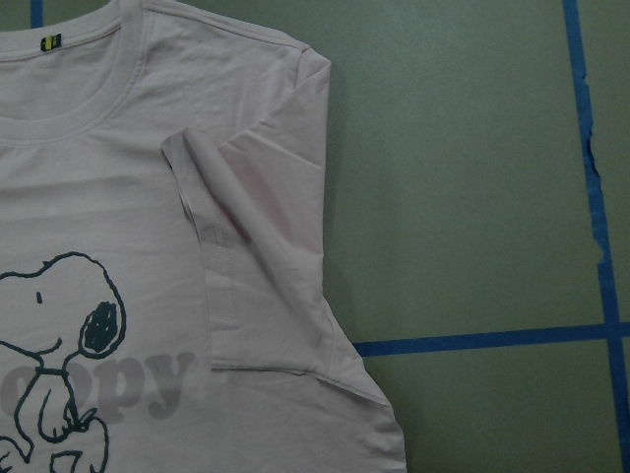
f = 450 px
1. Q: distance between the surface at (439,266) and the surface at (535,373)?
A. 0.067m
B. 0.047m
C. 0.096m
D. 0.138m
C. 0.096m
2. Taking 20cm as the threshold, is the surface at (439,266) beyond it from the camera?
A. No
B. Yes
B. Yes
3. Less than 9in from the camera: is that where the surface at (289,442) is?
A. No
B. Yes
A. No
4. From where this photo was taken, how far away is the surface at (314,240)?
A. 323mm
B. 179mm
A. 323mm
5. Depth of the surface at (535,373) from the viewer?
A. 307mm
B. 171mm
A. 307mm
